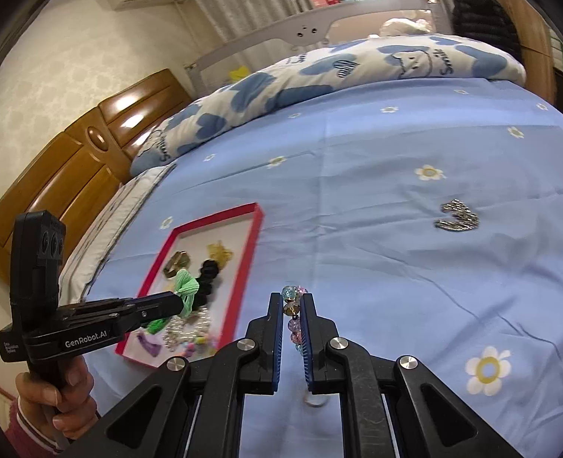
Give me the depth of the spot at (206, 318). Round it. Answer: about 27 centimetres
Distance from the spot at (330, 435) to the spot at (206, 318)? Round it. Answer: about 20 centimetres
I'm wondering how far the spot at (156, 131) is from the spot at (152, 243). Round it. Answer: about 84 centimetres
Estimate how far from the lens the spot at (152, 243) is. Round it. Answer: about 50 centimetres
